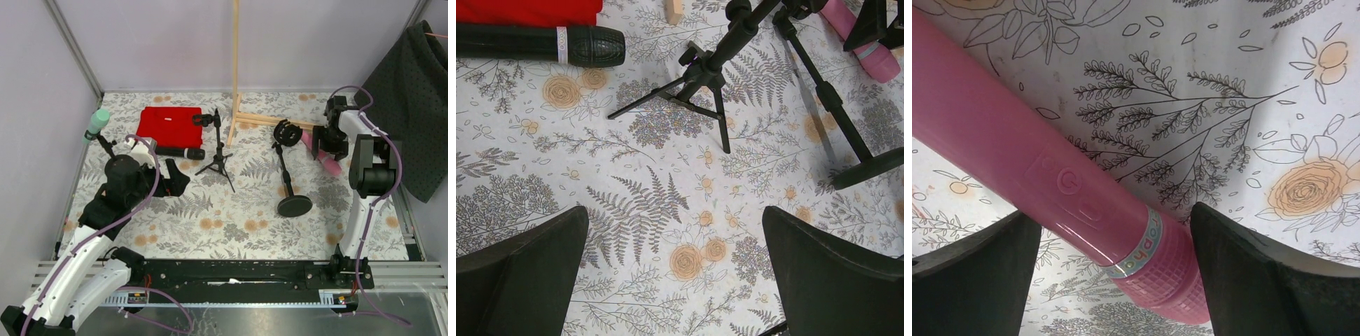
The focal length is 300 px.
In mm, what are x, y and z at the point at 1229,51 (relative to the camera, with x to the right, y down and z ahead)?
(35, -44, 117)

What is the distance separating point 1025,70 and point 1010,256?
0.228 ft

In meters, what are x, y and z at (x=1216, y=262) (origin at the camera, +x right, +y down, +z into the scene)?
(0.029, 0.035, 0.112)

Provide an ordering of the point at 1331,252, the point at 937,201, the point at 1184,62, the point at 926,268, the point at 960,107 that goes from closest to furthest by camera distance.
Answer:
the point at 926,268 < the point at 960,107 < the point at 1184,62 < the point at 937,201 < the point at 1331,252

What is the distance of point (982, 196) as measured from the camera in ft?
0.490

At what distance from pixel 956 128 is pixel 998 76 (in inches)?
1.24

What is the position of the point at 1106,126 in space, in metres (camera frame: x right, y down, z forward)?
(-0.013, -0.018, 0.132)

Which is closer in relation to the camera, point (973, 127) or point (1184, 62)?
point (973, 127)

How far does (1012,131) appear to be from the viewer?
3.92 inches

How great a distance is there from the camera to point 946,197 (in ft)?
0.486

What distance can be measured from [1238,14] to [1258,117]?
0.045 m

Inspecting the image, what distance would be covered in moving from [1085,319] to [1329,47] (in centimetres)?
22.8

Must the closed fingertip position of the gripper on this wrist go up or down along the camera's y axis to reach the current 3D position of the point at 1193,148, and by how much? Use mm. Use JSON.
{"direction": "up", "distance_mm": 29}

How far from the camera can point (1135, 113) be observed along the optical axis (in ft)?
0.423

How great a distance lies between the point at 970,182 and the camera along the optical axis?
0.472 ft

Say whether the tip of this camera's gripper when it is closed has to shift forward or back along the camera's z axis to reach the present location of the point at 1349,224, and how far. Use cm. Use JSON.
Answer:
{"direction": "forward", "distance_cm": 3.5}

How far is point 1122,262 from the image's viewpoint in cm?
11.8

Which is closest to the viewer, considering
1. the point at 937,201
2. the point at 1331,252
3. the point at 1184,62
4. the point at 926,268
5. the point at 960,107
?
the point at 926,268

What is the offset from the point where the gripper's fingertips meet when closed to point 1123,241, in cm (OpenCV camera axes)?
(0.5, 0.8, -3.2)

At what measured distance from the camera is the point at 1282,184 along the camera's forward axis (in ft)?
0.526

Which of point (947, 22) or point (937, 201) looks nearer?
point (947, 22)

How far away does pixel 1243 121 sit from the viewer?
0.135m

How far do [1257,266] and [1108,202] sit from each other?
56 mm

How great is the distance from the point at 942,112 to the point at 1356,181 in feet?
0.624

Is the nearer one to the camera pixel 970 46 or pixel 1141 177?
pixel 970 46

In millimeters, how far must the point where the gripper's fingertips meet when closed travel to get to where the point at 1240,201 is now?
68

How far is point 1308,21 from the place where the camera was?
0.369 ft
